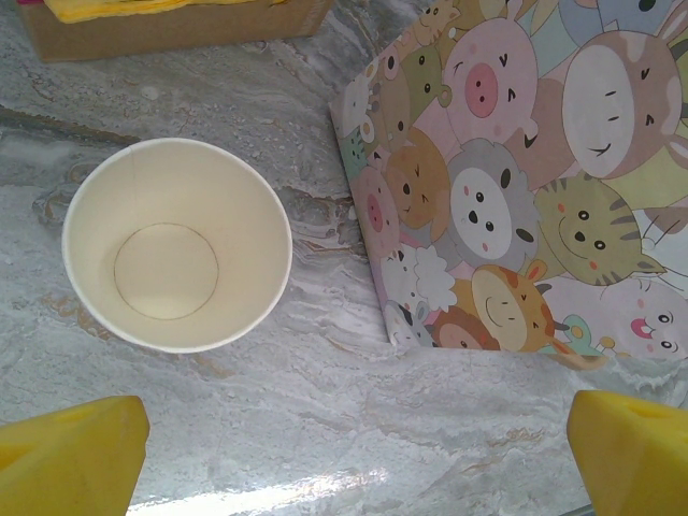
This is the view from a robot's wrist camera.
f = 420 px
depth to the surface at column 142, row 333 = 17.9 cm
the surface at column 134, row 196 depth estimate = 20.5 cm
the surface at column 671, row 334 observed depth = 16.7 cm
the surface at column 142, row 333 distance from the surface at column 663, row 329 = 21.5 cm
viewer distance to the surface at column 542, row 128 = 18.5 cm
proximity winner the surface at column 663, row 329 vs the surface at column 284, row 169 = the surface at column 663, row 329
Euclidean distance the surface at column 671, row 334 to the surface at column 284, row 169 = 26.5 cm
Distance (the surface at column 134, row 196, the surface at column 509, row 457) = 38.9 cm
